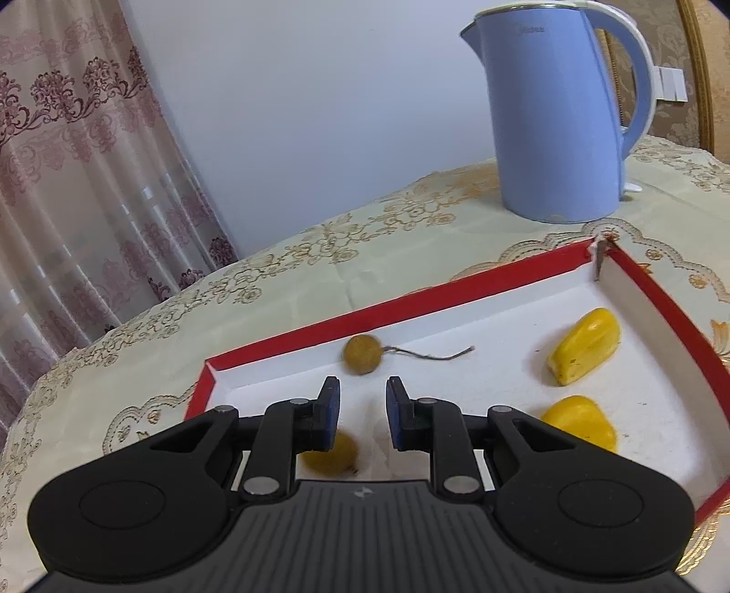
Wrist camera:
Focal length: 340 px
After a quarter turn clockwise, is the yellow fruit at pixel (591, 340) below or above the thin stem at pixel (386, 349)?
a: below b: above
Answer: a
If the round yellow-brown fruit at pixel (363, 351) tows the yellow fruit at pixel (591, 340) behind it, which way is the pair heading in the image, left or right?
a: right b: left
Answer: b
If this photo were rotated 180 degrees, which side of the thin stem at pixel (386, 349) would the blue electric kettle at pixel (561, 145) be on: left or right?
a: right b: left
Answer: b
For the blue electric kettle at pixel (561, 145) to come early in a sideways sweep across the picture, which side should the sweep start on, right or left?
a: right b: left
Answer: a
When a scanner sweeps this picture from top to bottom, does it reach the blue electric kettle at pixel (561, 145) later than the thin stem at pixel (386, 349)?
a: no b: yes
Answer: a
